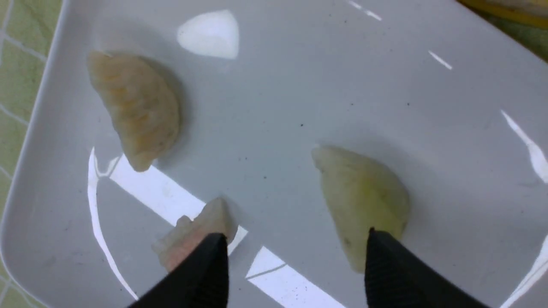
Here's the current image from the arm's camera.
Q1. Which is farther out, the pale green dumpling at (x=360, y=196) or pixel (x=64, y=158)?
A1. Probably pixel (x=64, y=158).

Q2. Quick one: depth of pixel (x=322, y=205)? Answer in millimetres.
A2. 176 mm.

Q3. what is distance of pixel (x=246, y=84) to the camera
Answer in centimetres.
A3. Around 17 cm.

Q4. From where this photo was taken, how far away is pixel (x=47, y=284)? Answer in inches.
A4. Pixel (x=47, y=284) sits about 9 in away.

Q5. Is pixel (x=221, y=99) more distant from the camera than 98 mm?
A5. Yes

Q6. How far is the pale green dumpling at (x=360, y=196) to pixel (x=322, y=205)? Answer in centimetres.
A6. Just about 2 cm.

